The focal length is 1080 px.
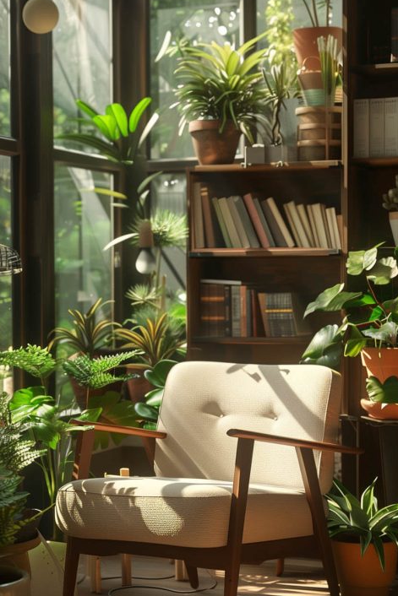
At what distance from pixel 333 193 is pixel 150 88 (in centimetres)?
136

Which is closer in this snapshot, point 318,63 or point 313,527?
point 313,527

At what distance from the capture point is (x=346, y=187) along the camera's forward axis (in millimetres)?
4903

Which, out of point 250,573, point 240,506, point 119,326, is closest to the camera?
point 240,506

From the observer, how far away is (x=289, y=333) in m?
5.14

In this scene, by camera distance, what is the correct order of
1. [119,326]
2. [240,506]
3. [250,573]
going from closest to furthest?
[240,506] → [250,573] → [119,326]

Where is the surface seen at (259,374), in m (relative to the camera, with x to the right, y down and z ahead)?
(0.24, 0.31, 4.32)

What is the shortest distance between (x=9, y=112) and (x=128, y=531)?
234cm

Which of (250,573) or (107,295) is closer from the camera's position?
(250,573)

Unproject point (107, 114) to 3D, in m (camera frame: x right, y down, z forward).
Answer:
(-0.48, -0.97, 5.70)

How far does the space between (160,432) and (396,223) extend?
1.47 metres

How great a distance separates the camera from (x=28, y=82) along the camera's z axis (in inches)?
206

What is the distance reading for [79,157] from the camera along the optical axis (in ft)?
18.5

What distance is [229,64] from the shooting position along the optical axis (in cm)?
522

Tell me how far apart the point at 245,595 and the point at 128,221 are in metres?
2.44

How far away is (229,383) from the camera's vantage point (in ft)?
14.2

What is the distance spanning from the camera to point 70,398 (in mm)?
5567

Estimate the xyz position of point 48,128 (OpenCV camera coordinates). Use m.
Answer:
(-0.74, -0.83, 5.28)

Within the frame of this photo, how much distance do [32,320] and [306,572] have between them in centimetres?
176

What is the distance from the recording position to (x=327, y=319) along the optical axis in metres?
5.29

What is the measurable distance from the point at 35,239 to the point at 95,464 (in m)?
1.29

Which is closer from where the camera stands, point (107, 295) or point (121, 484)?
point (121, 484)

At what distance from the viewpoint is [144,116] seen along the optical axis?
6082 millimetres
